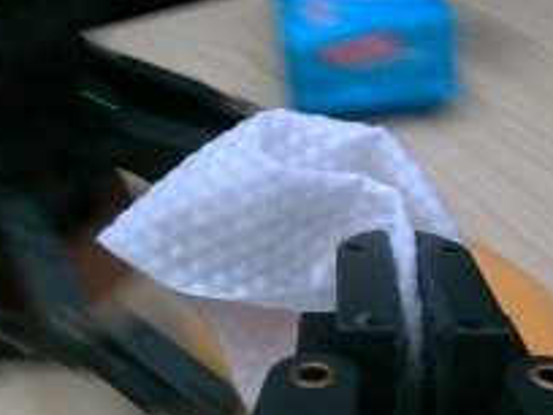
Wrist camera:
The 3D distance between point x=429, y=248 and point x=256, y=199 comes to 3 centimetres.
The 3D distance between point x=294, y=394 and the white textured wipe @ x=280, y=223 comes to 5 centimetres.
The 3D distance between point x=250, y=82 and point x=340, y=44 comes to 10 centimetres.
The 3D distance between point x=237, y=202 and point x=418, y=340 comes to 4 centimetres.
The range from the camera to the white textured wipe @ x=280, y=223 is 11 centimetres.
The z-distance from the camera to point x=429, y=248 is 10 centimetres.
